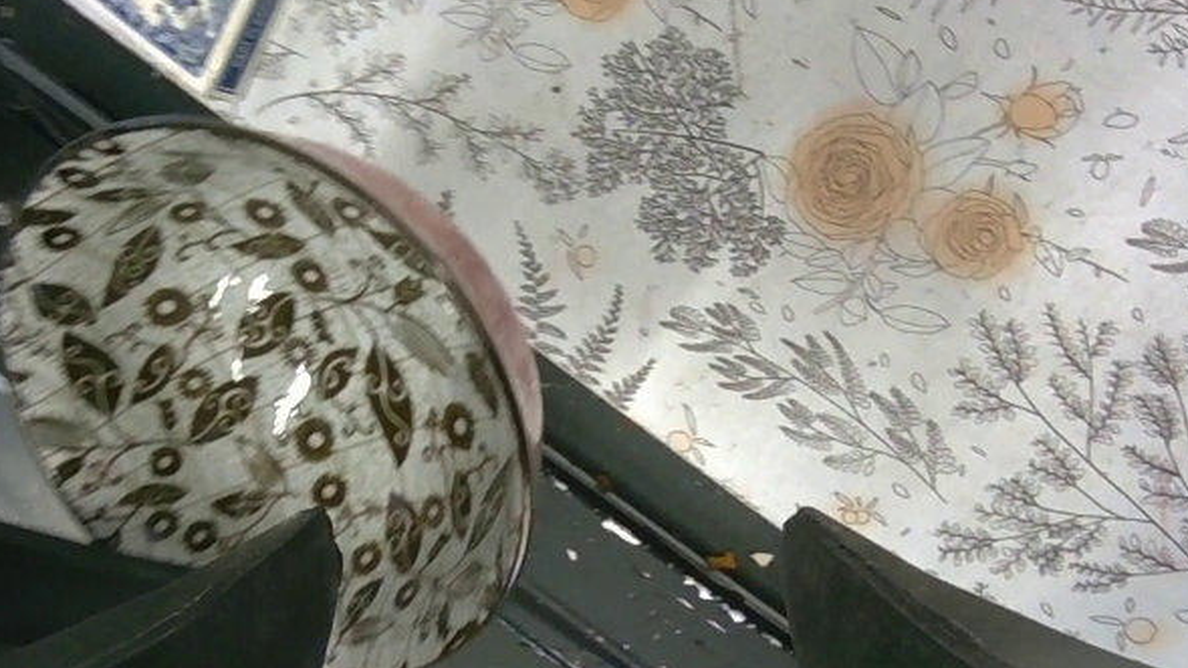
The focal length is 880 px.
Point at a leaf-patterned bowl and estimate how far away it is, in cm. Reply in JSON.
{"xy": [271, 360], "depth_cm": 20.4}
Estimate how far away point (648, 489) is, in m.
0.320
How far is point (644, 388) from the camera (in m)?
0.309
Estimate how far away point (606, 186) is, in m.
0.297
